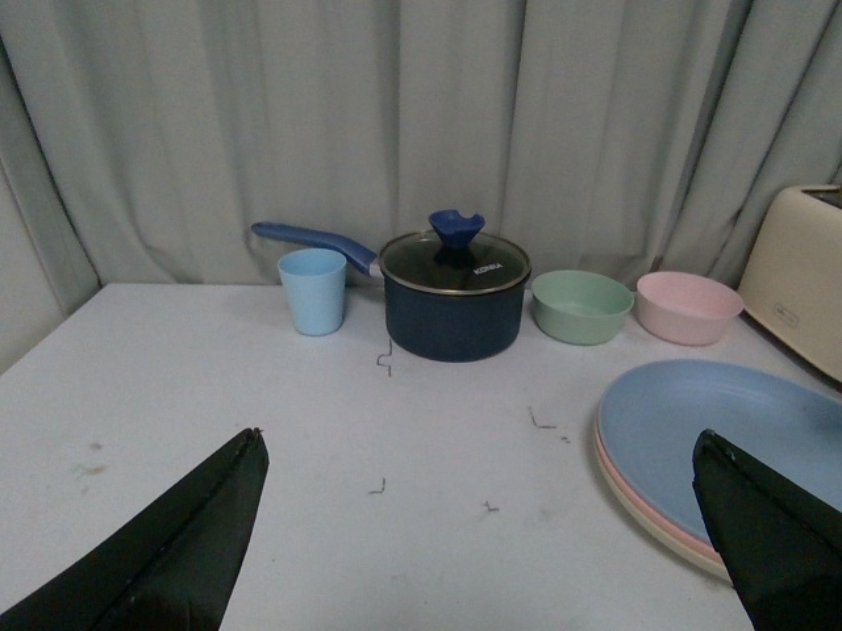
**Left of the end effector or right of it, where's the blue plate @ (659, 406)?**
right

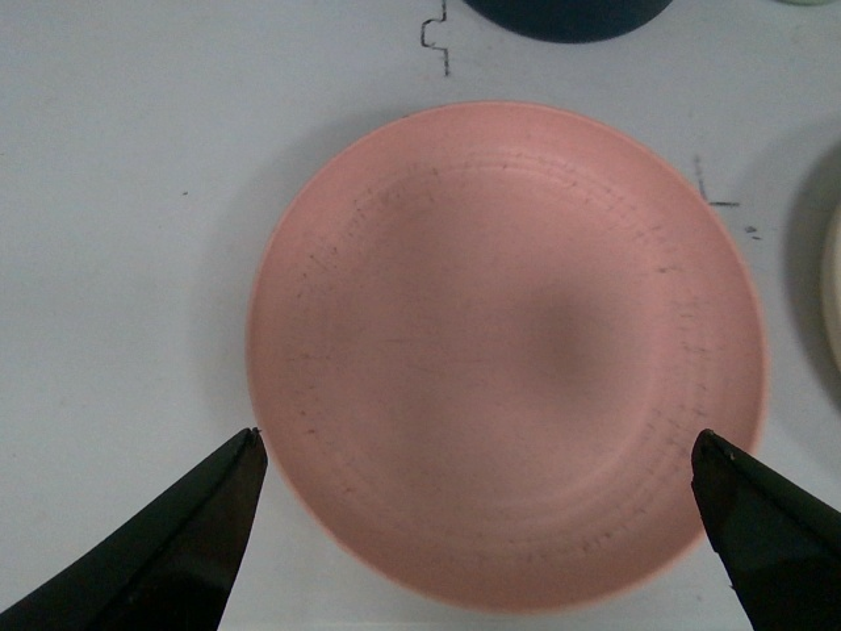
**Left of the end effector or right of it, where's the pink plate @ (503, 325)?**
right

